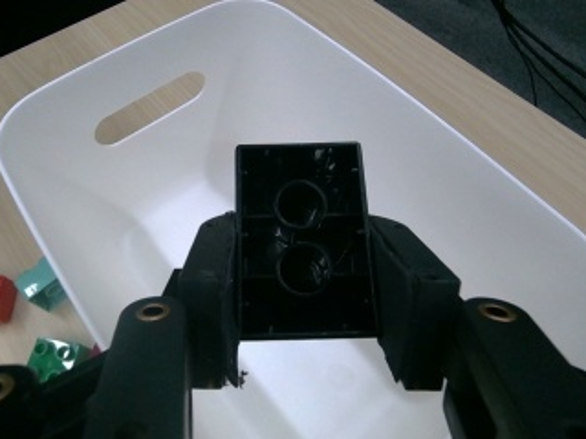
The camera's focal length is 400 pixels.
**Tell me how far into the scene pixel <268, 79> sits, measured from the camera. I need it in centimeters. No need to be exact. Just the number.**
28

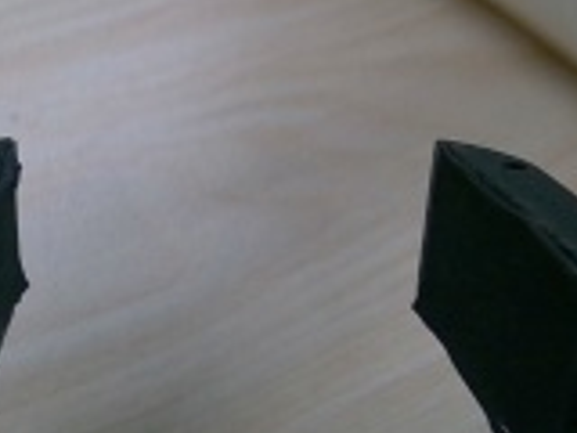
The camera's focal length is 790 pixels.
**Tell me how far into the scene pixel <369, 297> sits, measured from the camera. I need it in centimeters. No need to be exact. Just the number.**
15

